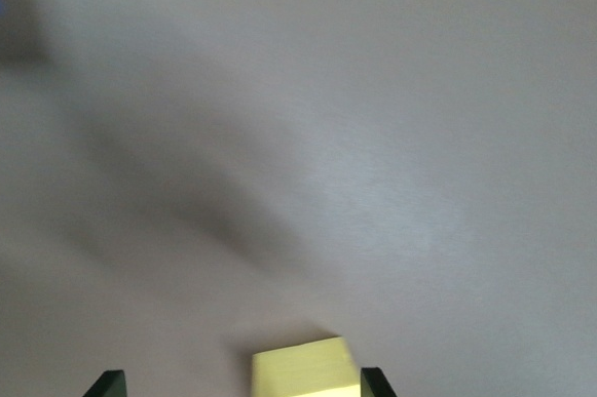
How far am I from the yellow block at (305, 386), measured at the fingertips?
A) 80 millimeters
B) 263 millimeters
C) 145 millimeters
A
